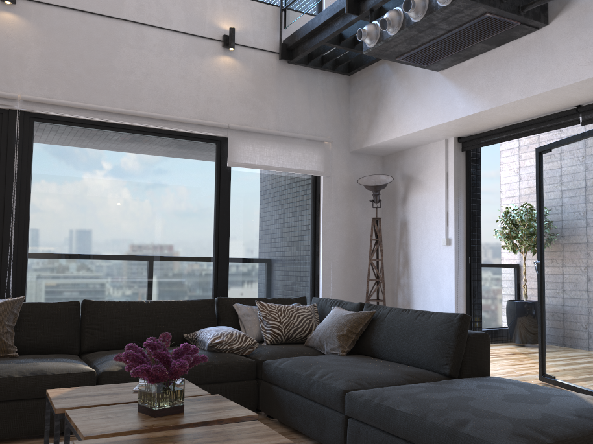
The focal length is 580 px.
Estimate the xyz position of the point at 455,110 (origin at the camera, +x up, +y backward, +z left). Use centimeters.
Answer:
(83, -429, -118)

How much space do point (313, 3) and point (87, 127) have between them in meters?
2.08

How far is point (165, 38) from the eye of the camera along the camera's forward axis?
4737mm

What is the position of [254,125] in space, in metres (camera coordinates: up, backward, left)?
(0.85, -5.07, 0.37)

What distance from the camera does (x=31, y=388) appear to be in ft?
9.80

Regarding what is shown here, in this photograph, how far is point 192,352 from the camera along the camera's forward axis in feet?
7.59

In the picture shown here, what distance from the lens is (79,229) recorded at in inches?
173

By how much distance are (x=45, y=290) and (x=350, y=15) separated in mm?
3079

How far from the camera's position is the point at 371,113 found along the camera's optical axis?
17.2ft

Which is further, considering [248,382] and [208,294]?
[208,294]

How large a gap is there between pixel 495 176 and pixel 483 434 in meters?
42.4

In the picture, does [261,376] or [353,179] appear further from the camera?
[353,179]

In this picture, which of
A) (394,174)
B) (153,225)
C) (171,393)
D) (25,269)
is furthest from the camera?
(394,174)

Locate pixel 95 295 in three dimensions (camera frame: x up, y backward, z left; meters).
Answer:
(-0.57, -4.43, 1.55)

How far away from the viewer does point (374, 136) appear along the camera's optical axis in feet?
17.0

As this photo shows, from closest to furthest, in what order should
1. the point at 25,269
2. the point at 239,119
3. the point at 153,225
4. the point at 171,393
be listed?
the point at 171,393 < the point at 25,269 < the point at 153,225 < the point at 239,119

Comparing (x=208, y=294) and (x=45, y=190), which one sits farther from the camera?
(x=208, y=294)

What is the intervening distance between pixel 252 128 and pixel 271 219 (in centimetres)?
83

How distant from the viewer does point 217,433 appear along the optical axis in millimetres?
1973

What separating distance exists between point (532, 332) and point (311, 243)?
363 centimetres

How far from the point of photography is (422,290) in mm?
5103

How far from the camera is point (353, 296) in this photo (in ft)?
17.9

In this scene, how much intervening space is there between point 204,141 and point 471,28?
91.8 inches
